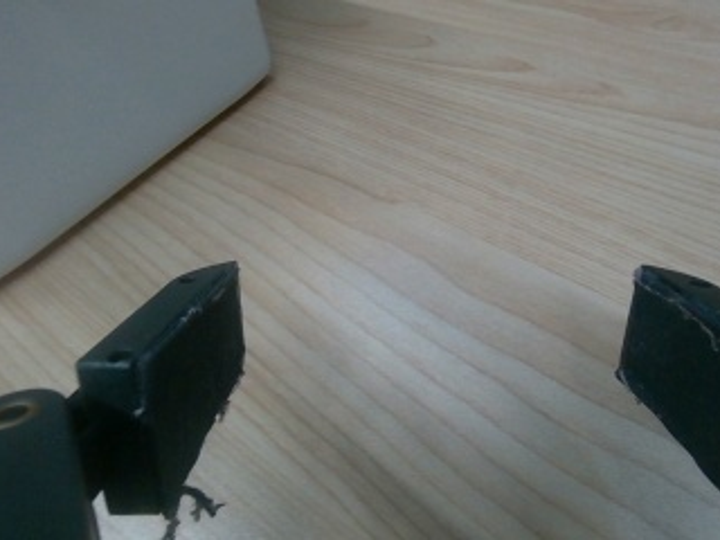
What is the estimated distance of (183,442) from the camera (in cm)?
7.6

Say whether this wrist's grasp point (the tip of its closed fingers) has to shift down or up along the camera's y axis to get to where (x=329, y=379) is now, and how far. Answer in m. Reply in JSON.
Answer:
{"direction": "down", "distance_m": 0.023}

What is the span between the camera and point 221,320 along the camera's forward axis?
0.292 feet

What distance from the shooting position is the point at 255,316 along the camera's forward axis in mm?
149

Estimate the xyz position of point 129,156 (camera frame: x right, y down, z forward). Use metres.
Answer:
(-0.085, -0.042, 0.183)

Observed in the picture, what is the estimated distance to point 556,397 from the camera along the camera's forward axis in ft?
0.39

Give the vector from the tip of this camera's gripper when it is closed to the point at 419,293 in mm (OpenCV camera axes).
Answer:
(3, 1, 33)

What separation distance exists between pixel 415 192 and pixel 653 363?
103 millimetres

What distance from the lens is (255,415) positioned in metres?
0.13

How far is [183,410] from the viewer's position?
2.97 inches

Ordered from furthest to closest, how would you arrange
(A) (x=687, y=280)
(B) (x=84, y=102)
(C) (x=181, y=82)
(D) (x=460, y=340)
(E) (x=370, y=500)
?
(C) (x=181, y=82), (B) (x=84, y=102), (D) (x=460, y=340), (E) (x=370, y=500), (A) (x=687, y=280)

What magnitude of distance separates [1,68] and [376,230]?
0.12 m

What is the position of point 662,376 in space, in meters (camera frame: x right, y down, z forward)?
(0.052, 0.018, 0.080)

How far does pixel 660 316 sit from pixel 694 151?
0.378 feet

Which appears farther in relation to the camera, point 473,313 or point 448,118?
point 448,118

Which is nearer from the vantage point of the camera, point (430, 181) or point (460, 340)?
point (460, 340)

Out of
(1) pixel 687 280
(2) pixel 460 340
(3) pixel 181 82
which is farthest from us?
(3) pixel 181 82

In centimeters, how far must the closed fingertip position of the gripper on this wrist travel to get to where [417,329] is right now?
2.8

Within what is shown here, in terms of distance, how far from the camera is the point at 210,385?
8.5 cm

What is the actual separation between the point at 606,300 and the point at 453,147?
0.264 feet

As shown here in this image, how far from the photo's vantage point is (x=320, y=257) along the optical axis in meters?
0.16

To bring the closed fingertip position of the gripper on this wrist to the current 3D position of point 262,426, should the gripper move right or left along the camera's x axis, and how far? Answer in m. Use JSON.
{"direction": "left", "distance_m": 0.040}

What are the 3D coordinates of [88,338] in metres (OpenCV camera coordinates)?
(-0.083, 0.021, 0.154)

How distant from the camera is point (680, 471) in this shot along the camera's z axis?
105 mm

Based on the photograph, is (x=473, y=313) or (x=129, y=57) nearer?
(x=473, y=313)

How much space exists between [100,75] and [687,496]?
0.663 ft

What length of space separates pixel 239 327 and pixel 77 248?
115 millimetres
